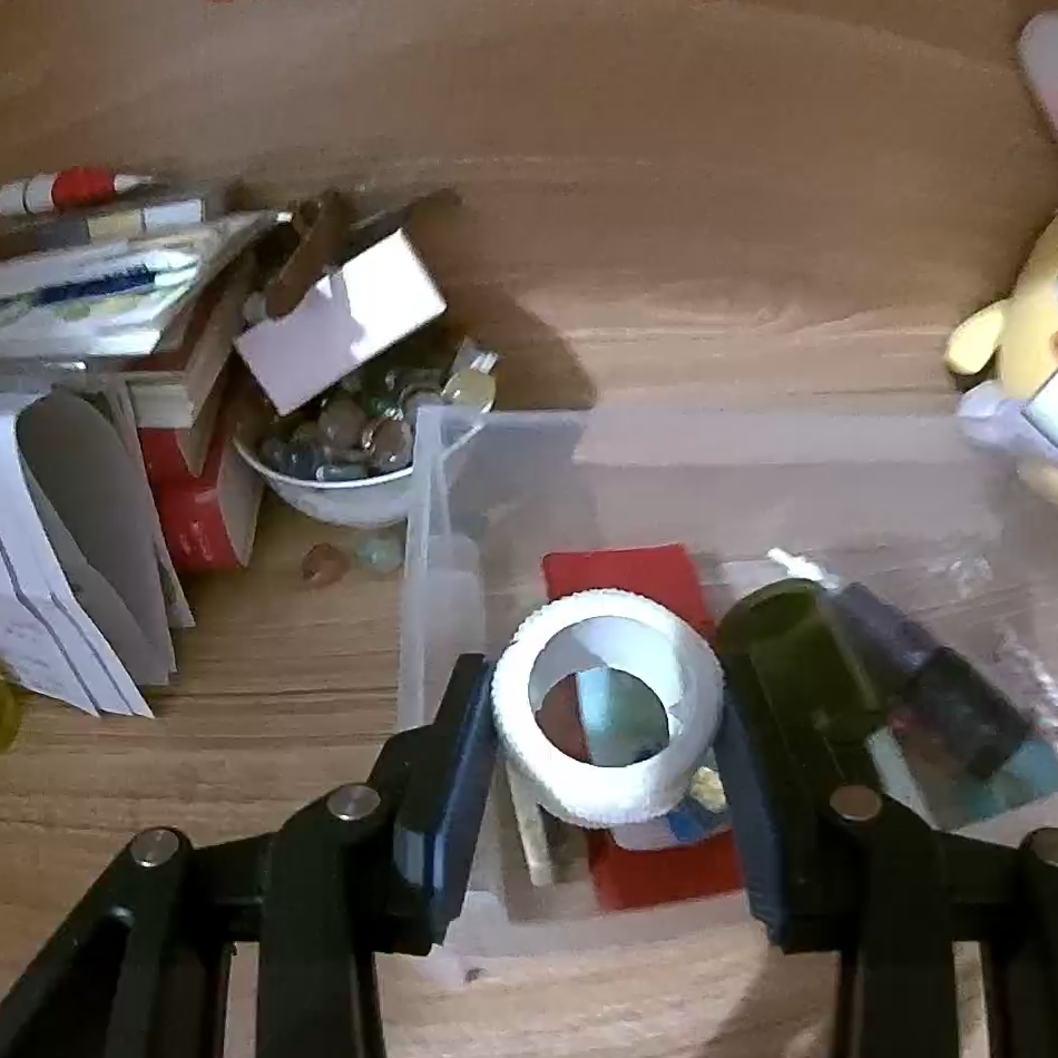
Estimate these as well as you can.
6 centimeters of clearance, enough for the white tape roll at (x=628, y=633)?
yes
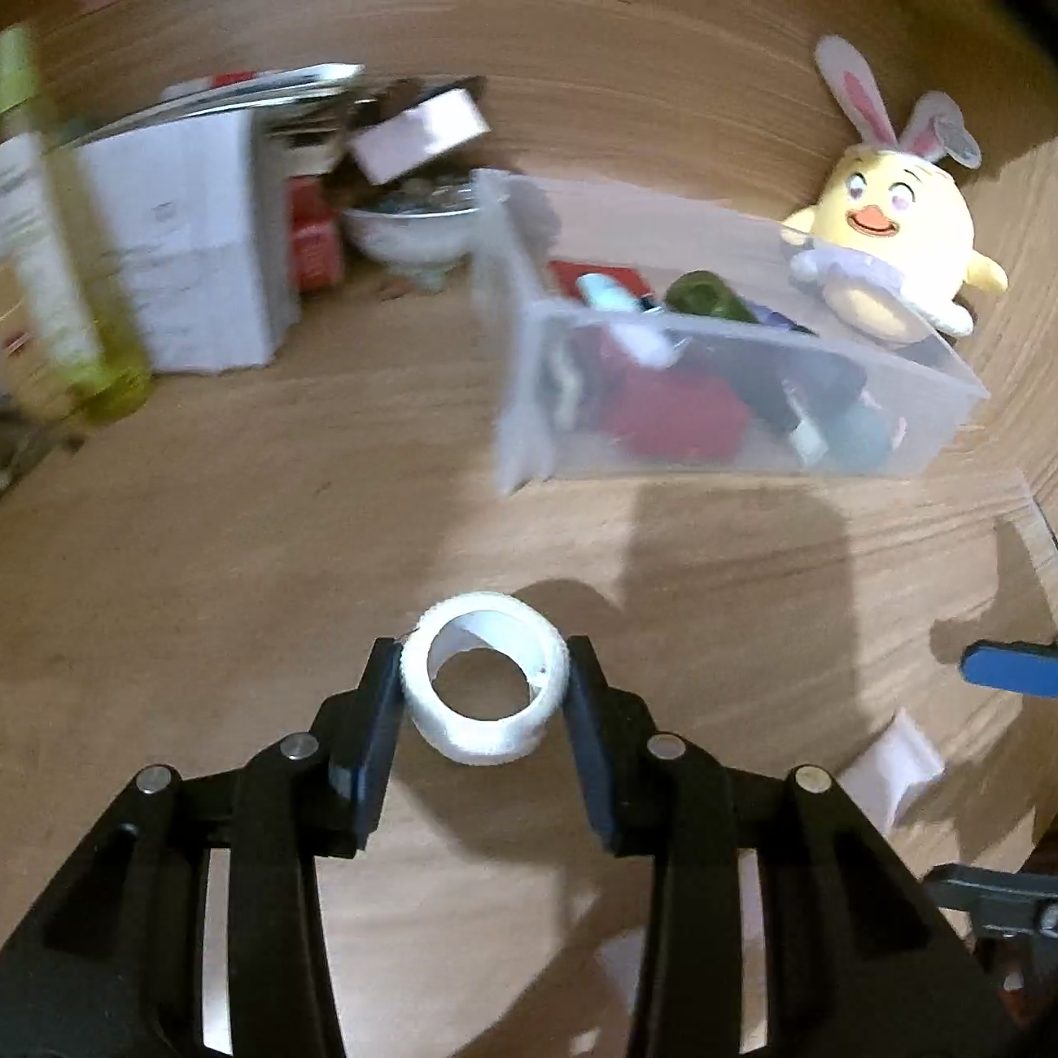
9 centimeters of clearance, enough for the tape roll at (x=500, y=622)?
yes
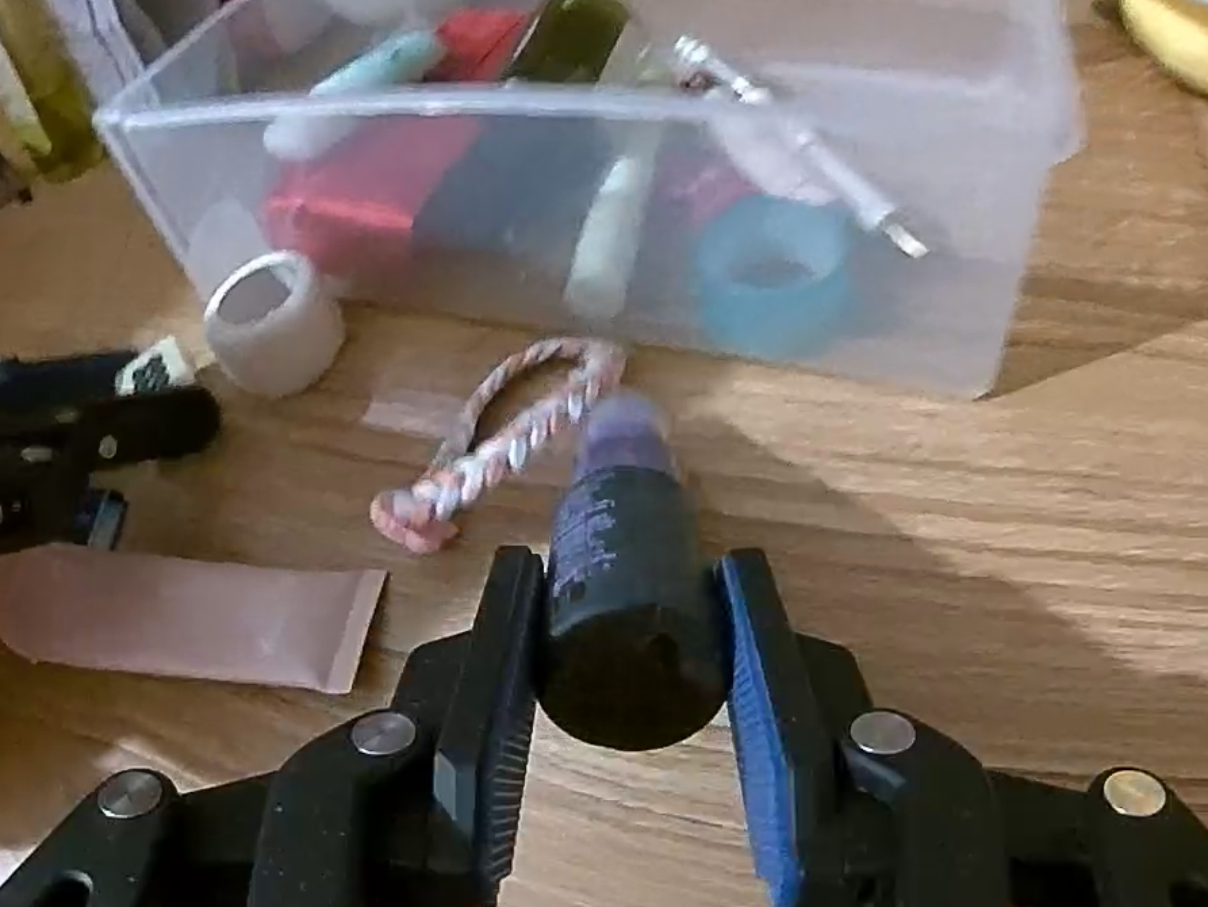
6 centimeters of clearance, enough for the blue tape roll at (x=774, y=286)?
yes
